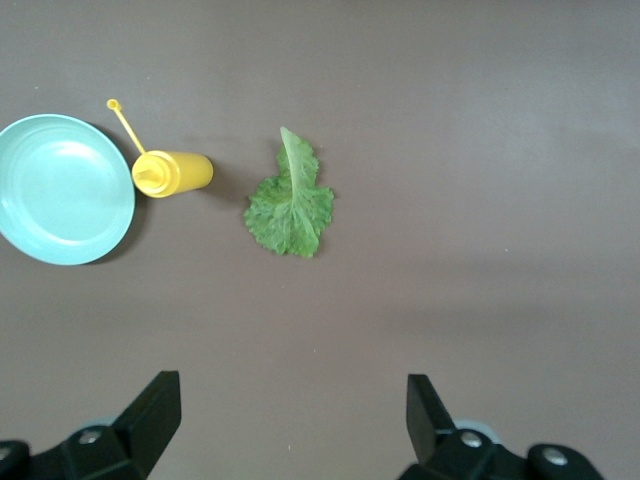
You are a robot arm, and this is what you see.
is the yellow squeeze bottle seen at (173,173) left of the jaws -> Yep.
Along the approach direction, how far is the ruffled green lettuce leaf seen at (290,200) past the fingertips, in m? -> About 0.366 metres.
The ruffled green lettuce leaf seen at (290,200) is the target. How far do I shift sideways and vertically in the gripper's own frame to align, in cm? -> Left by 2.9 centimetres / up by 7.3 centimetres.
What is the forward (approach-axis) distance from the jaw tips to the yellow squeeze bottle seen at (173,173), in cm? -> About 24.4 centimetres.
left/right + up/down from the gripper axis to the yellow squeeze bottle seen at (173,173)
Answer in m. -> Left by 0.139 metres / up by 0.102 metres.
